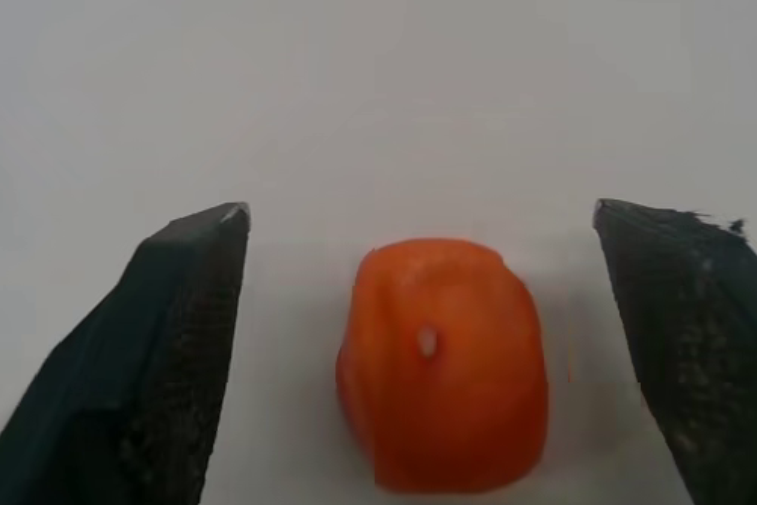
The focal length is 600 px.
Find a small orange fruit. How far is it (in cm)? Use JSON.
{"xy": [443, 390], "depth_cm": 8.3}
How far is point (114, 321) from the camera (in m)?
0.065
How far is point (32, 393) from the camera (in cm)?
6.0
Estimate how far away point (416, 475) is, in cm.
8.3
